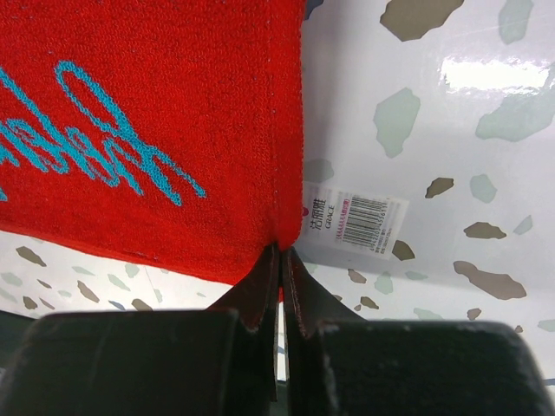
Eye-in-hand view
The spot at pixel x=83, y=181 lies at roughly 14.8 centimetres from the camera.
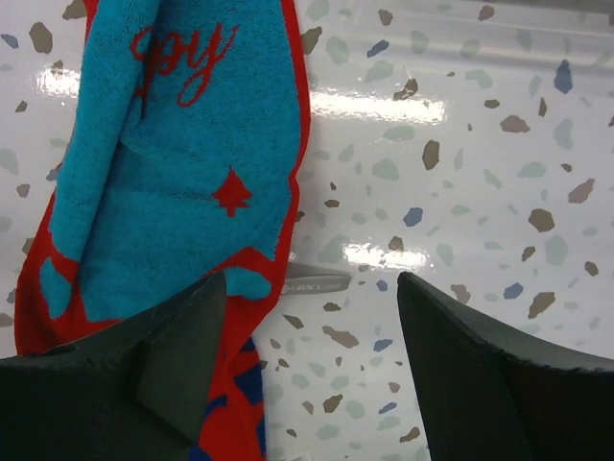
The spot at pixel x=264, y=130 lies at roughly 25.9 centimetres from the camera.
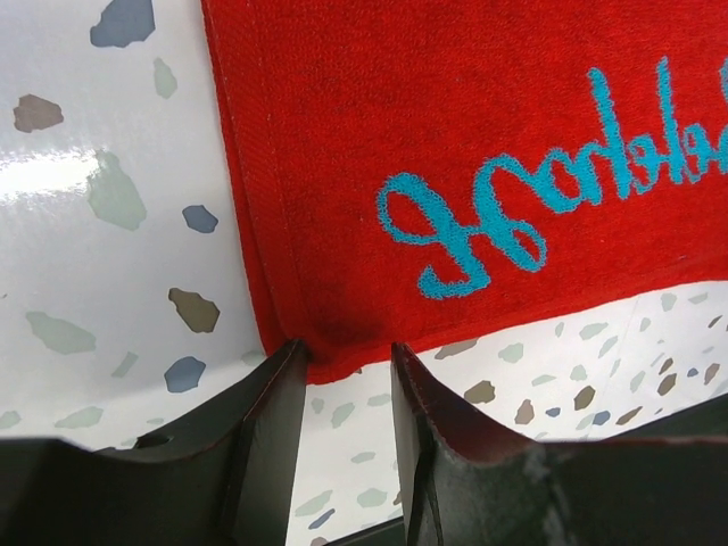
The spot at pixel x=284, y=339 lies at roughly 15.2 centimetres from the camera.
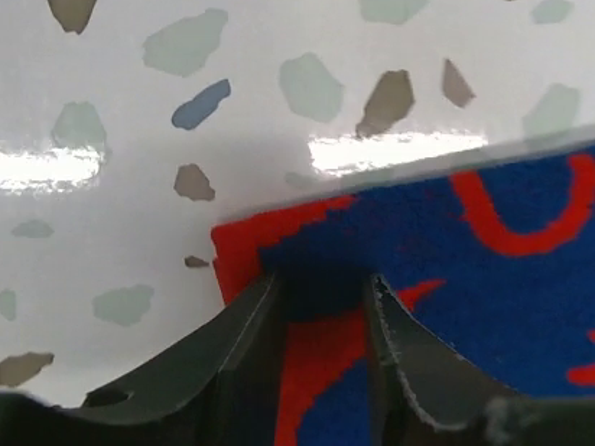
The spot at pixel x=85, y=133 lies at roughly 13.4 centimetres from the camera.
